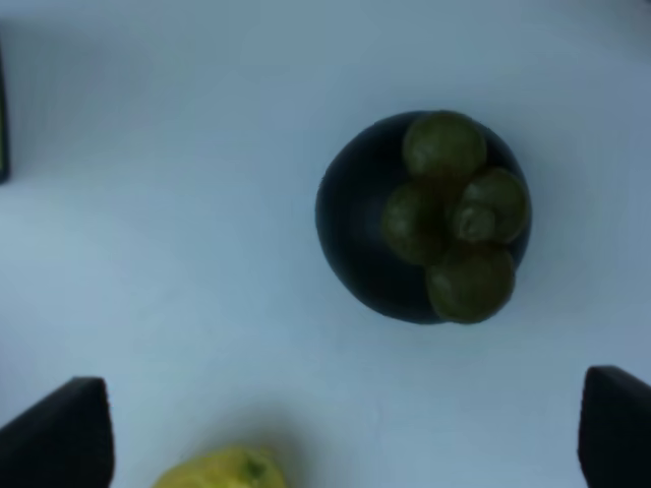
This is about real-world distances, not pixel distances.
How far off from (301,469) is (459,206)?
125 mm

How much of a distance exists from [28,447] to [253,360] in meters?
0.144

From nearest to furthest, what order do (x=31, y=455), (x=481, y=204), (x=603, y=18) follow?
(x=31, y=455)
(x=481, y=204)
(x=603, y=18)

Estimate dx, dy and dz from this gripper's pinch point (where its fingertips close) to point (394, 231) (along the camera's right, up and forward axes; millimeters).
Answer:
(15, 36, 53)

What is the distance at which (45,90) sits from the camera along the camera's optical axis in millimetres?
231

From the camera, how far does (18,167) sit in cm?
23.4

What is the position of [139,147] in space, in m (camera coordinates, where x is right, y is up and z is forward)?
(-0.070, 0.038, 0.231)

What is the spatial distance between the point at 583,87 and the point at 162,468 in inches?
8.37

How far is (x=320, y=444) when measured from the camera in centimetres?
23.4

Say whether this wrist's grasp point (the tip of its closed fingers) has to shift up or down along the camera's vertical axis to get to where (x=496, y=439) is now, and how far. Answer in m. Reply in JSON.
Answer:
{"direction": "down", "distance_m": 0.041}

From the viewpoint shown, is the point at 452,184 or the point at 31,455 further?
the point at 452,184

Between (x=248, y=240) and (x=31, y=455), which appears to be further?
(x=248, y=240)

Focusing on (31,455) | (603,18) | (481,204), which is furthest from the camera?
(603,18)

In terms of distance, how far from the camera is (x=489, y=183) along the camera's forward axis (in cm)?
17.1

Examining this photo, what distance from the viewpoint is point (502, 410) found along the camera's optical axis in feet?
0.754

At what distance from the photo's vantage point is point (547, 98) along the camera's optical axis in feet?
0.737

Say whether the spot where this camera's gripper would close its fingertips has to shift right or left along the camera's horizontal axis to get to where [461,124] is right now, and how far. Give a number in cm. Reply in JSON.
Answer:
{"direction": "right", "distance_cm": 3.4}

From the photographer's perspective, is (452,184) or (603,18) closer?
(452,184)

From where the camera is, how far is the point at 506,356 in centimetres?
22.9

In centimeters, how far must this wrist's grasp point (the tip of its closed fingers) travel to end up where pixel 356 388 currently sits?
11.5

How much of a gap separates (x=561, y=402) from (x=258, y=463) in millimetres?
113

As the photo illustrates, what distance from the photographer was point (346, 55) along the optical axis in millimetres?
226

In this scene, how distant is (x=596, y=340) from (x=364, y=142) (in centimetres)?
11.5

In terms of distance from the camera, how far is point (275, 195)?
230 mm

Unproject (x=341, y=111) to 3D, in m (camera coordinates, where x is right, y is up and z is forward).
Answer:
(0.006, 0.051, 0.227)

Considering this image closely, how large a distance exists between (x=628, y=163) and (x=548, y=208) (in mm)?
32

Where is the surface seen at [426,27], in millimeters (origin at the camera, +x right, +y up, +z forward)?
(37, 80, 224)
